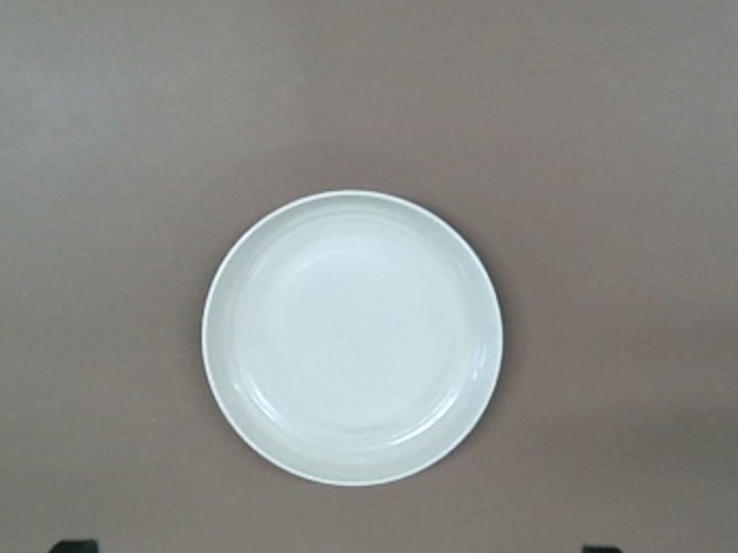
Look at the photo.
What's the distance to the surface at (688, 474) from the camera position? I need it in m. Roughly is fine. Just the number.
0.56
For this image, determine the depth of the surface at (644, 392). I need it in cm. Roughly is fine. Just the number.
55
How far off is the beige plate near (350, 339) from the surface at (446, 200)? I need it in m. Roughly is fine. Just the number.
0.11
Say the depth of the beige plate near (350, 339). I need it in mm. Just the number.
558
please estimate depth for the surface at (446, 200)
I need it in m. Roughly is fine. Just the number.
0.55
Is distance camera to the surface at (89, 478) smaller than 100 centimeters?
yes
